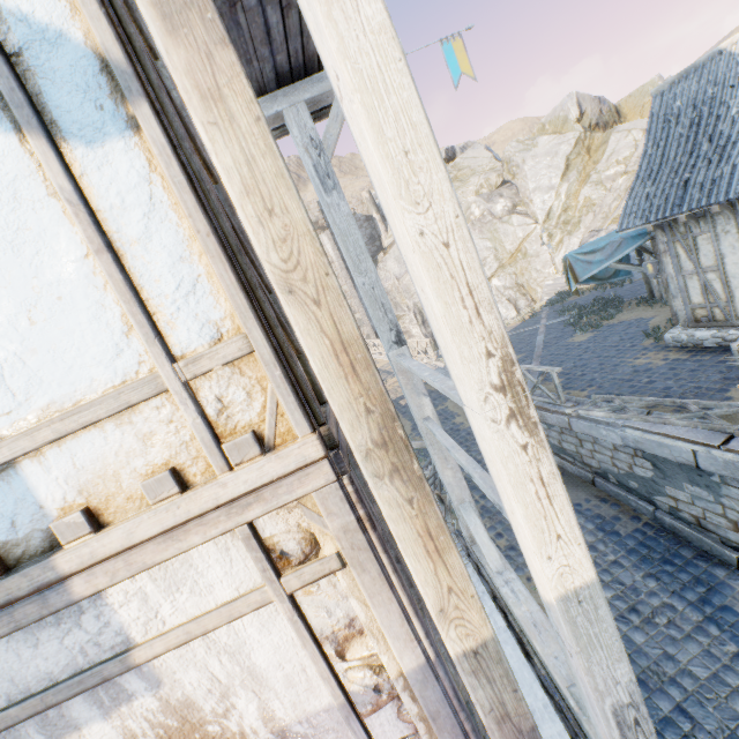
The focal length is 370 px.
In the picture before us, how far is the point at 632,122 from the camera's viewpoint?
2636cm

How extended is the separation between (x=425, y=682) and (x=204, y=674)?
3.95 feet

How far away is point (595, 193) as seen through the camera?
89.5 ft

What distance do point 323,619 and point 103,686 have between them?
3.85 ft

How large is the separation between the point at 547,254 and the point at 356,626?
32.0m

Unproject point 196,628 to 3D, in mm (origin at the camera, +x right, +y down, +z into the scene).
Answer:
(-882, 1324, 1888)

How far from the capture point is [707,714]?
5172 millimetres

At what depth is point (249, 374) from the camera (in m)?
1.76

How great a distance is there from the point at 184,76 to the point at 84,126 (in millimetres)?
524

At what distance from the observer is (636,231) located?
10.7m

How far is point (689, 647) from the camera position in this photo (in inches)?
231

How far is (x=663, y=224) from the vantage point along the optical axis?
9234 mm

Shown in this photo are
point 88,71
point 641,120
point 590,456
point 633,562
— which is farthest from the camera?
point 641,120

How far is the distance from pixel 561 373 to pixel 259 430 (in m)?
11.7

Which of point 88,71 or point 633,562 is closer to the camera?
point 88,71

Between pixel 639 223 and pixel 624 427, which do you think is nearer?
pixel 624 427

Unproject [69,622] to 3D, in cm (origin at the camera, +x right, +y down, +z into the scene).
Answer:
(-150, 127, 185)

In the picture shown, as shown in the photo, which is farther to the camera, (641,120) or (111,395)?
(641,120)

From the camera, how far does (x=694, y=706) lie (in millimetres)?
5281

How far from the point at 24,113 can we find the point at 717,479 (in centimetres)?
916

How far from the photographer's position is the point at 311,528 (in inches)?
75.2

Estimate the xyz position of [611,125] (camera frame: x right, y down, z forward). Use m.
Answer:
(19.64, -19.83, 30.00)

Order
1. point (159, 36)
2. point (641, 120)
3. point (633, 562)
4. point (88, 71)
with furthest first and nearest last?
point (641, 120) > point (633, 562) > point (88, 71) > point (159, 36)
